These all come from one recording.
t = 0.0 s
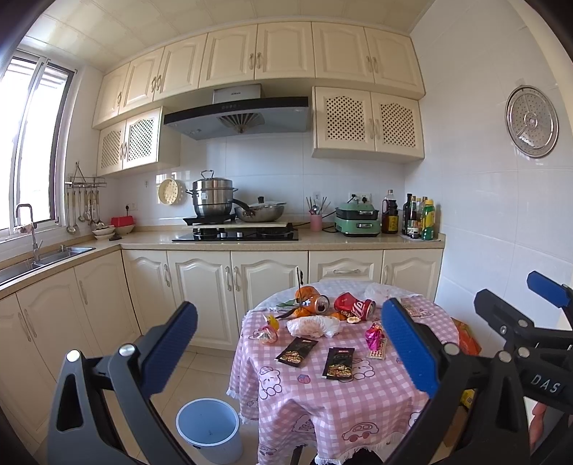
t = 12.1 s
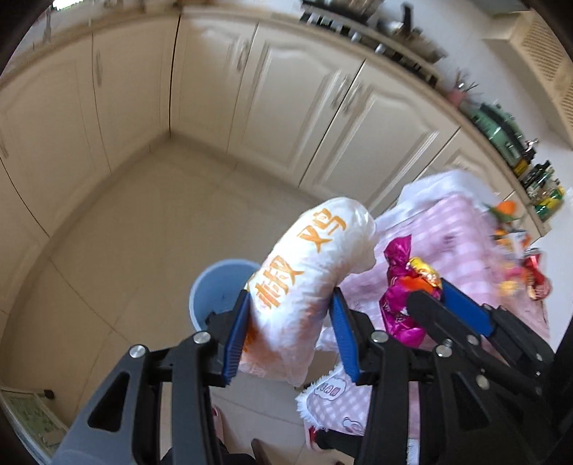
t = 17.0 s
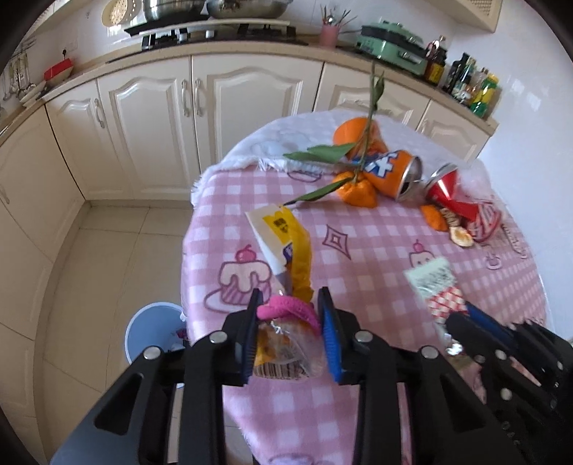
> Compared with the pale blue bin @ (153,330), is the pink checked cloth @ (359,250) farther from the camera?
no
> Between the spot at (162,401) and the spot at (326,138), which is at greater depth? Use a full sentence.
Between the spot at (162,401) and the spot at (326,138), the one lying at greater depth is the spot at (326,138).
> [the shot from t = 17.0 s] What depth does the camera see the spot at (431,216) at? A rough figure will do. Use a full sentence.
The spot at (431,216) sits 0.2 meters from the camera.
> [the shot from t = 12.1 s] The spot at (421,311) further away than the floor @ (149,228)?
no
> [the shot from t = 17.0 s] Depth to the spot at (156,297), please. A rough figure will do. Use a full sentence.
Along the camera's viewing axis, the spot at (156,297) is 0.8 meters out.
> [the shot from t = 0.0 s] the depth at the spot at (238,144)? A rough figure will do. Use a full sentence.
From the lens, the spot at (238,144) is about 1.6 meters away.
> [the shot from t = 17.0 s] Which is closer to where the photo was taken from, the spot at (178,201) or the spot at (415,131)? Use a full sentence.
Out of the spot at (178,201) and the spot at (415,131), closest to the camera is the spot at (415,131).
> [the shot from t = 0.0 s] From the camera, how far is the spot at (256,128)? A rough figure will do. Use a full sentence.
The camera is separated from the spot at (256,128) by 1.5 meters.
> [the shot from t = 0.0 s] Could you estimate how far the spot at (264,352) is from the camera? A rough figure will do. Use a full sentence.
Seen from the camera, the spot at (264,352) lies at a depth of 0.4 meters.
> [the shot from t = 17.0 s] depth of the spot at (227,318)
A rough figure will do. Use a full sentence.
The camera is separated from the spot at (227,318) by 0.1 meters.
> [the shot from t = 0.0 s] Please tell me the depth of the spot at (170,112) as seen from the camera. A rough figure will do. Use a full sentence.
The spot at (170,112) appears at a camera distance of 1.4 meters.
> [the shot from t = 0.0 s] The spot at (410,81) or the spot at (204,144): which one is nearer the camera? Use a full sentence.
In the comparison between the spot at (410,81) and the spot at (204,144), the closer to the camera is the spot at (410,81).
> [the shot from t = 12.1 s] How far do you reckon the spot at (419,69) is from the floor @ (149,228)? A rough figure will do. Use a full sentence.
The distance of the spot at (419,69) from the floor @ (149,228) is about 1.4 meters.
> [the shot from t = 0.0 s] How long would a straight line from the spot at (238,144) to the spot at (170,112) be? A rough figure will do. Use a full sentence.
The straight-line distance between the spot at (238,144) and the spot at (170,112) is 0.6 meters.
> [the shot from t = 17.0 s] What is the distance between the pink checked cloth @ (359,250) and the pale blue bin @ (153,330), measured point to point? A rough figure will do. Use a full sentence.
The Euclidean distance from the pink checked cloth @ (359,250) to the pale blue bin @ (153,330) measures 0.7 meters.
